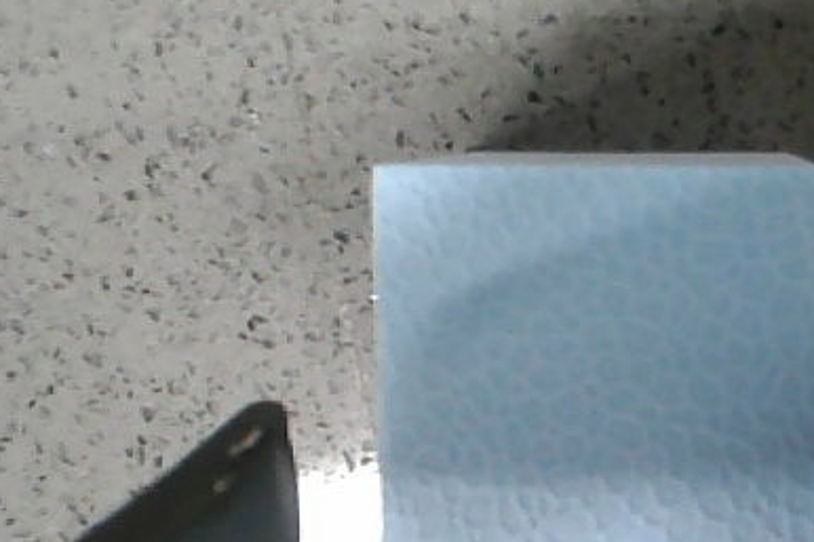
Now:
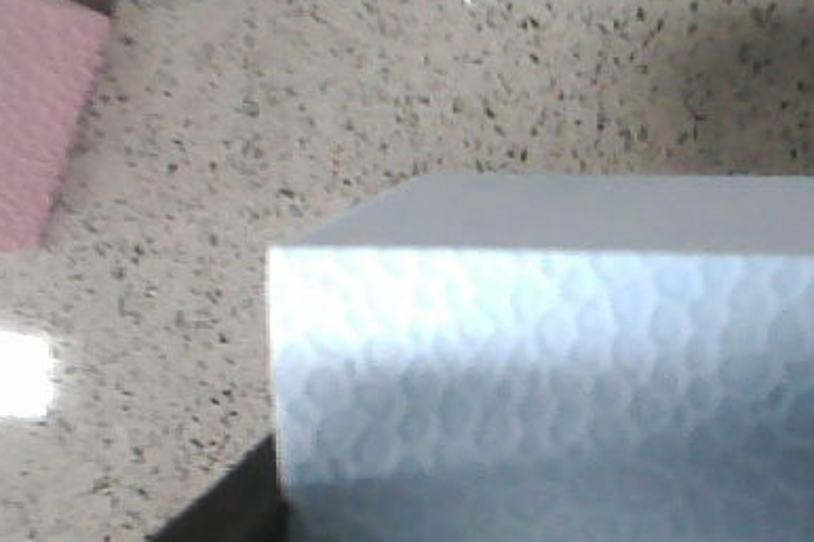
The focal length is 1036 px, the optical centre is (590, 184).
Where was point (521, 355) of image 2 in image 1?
moved
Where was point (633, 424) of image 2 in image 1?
moved
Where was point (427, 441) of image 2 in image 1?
moved
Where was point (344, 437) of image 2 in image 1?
moved
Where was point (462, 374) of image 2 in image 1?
moved
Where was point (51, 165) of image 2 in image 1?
out of view
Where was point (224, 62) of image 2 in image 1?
out of view
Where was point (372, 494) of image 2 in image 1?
moved
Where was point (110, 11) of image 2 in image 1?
out of view
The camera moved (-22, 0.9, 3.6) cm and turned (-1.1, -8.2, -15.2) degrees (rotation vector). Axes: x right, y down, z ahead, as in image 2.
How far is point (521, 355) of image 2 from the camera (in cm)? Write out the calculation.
Match in image 1: it moved, so can't triangulate
Estimated depth ≈ 9.6 cm
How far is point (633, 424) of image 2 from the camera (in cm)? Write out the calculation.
Match in image 1: it moved, so can't triangulate
Estimated depth ≈ 9.6 cm
